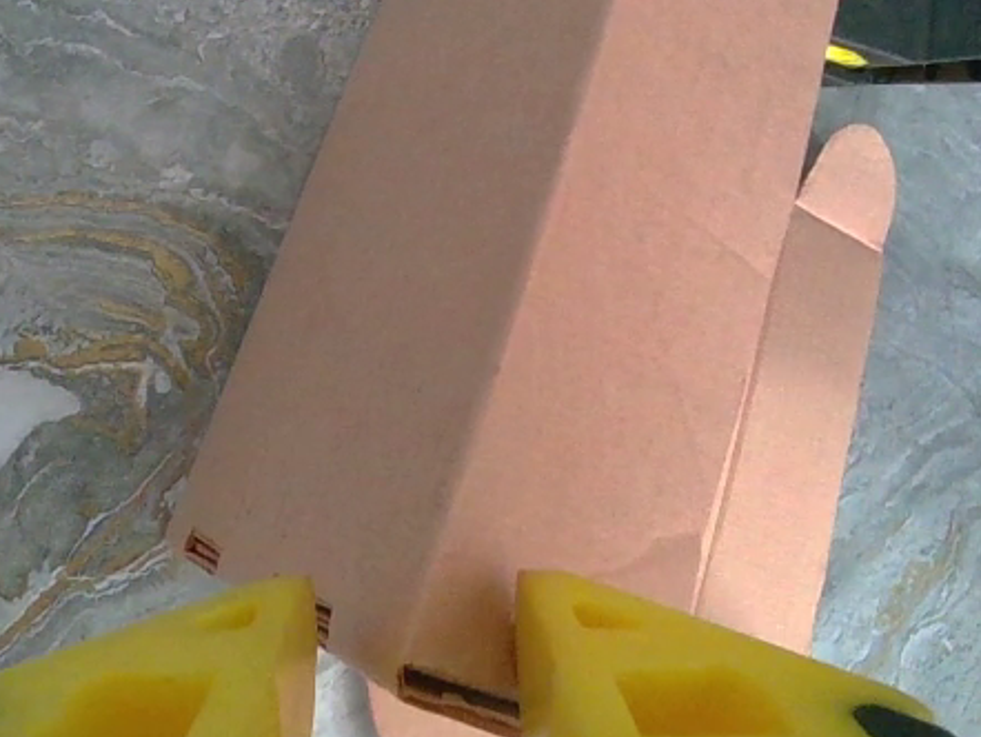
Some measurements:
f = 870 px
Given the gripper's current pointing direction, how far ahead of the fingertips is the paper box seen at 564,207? 29 mm
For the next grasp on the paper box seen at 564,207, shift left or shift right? Right
